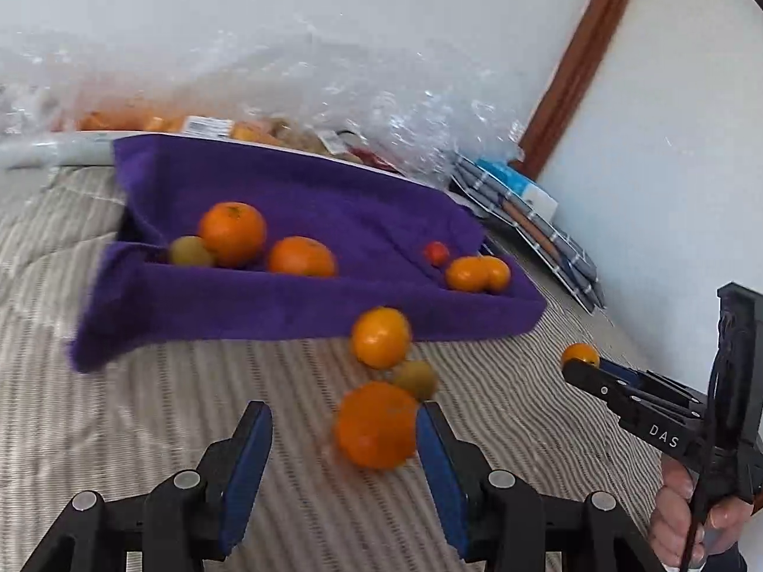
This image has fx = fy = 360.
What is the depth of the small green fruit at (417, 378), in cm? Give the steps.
True size ≈ 2.6 cm
Edges: (397, 365), (436, 391)
Apparent size = √((436 - 397)² + (391 - 365)²) = 47 px
Depth = focal length · true size / apparent size = 360 · 2.6 / 47 = 19.9 cm
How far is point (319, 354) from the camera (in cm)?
20.0
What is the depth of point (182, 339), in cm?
17.1
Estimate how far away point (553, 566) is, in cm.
13.7
